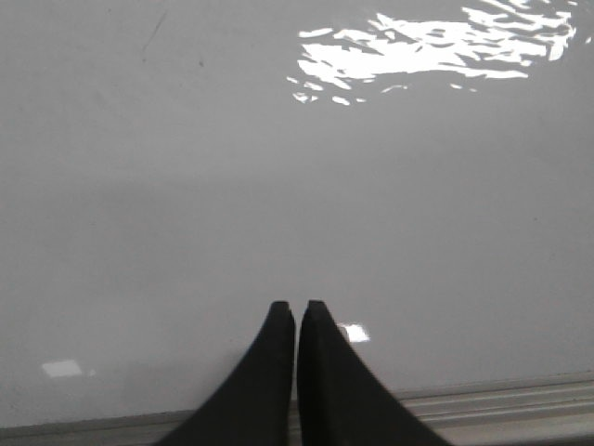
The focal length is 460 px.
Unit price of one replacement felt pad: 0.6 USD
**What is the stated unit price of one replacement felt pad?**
0.6 USD

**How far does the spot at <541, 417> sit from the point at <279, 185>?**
They're about 10.9cm apart.

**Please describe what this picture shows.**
The picture shows a glossy, pale surface with bright reflections and a strip along its lower edge, with dark gripper fingers in the foreground.

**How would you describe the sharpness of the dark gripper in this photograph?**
Blurry and out of focus

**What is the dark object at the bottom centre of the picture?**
It appears to be the gripper of the device carrying the camera.

